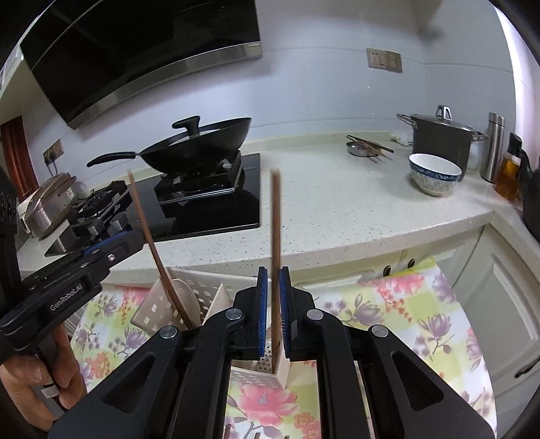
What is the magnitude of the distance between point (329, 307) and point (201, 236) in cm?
25.0

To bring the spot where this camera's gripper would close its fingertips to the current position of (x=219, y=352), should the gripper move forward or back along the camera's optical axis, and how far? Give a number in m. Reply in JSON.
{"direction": "back", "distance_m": 0.074}

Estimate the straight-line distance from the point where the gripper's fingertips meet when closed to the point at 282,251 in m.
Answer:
0.171

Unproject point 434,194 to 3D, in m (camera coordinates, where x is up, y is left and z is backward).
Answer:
(0.063, -0.355, -0.348)

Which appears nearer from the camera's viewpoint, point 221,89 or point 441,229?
point 441,229

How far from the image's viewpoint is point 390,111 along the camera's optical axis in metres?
0.700

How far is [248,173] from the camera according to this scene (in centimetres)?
56.2

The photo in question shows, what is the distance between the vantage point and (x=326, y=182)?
467 millimetres

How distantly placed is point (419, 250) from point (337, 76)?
683 mm

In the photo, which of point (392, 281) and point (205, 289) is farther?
point (392, 281)

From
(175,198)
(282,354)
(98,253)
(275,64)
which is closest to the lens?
(98,253)

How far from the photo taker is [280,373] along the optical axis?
0.541 ft

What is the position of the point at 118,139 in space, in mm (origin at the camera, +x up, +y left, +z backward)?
(382, 695, -703)

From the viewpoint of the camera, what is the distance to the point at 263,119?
2.395ft

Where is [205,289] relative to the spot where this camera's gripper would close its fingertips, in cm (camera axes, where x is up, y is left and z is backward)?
(-3.9, 7.5, -9.1)

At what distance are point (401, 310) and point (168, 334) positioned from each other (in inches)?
13.43

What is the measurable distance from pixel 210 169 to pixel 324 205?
274 millimetres

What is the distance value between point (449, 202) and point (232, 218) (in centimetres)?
46.5

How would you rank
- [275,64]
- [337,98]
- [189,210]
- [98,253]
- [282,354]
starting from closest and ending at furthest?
[98,253], [282,354], [189,210], [275,64], [337,98]

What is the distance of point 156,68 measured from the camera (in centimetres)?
48.4

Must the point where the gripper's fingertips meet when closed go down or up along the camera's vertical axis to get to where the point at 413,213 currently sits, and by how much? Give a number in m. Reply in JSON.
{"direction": "up", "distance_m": 0.054}

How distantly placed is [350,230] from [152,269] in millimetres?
331

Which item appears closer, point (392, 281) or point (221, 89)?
point (392, 281)

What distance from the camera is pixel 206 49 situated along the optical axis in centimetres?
46.9

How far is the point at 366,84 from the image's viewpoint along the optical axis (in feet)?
2.103

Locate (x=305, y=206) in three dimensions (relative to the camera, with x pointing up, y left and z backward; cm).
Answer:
(3.1, -6.4, -39.0)

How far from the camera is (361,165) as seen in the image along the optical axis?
536 mm
